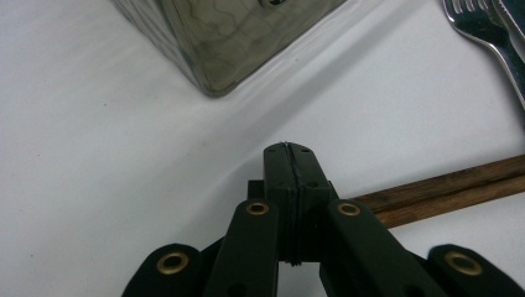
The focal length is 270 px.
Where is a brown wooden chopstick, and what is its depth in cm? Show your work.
Pixel: (410, 202)
Opposite edges: (438, 176), (447, 212)
Size in the image = sqrt((447 - 438)^2 + (212 - 176)^2) = 37 px
Actual size ≈ 1.3 cm
Distance = focal length * actual size / size in the image = 270 * 1.3 / 37 = 9.5 cm
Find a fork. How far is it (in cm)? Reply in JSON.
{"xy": [474, 20], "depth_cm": 13.2}
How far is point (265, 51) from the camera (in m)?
0.128
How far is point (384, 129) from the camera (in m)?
0.120
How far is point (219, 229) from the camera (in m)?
0.111
